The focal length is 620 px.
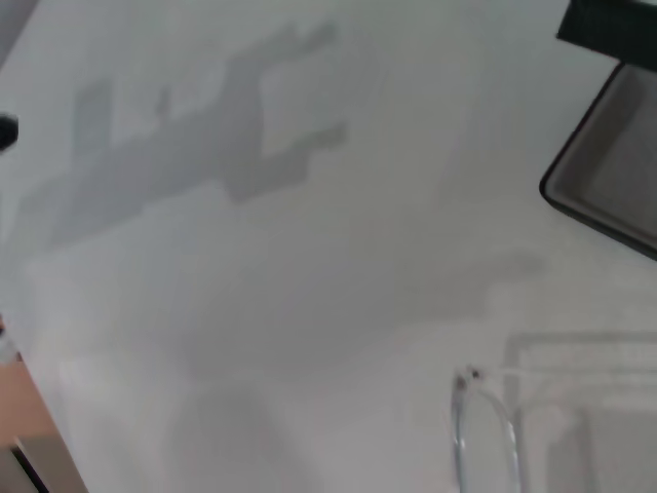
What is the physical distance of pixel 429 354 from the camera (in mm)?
291

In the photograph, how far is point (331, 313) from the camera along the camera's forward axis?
1.071 ft

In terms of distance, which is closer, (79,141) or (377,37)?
(377,37)

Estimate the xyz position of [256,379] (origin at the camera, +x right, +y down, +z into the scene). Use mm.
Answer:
(-44, 72, 344)

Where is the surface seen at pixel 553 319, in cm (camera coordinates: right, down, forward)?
(9.2, 3.0, 26.3)

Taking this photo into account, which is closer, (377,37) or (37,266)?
(377,37)

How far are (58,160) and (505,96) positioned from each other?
1.203 feet

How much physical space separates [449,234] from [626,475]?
124 mm

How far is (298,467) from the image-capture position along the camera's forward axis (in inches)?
12.45

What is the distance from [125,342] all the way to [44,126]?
0.747 ft

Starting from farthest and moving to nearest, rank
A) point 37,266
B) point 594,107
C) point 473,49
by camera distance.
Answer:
1. point 37,266
2. point 473,49
3. point 594,107

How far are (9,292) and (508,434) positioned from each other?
40.6 centimetres

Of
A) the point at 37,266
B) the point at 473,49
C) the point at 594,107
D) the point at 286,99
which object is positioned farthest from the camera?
the point at 37,266

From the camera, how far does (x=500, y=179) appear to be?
291 mm

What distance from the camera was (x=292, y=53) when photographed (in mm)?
387

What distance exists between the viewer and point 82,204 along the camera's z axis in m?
0.472

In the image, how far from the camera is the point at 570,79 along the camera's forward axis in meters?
0.282

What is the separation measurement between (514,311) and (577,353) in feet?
0.101

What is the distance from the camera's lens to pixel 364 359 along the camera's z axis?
0.309 metres

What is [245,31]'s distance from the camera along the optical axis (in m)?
0.416

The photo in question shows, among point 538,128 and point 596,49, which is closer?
point 596,49

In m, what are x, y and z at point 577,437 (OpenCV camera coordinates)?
(0.096, 0.075, 0.249)

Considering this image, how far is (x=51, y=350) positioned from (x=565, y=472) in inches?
14.00
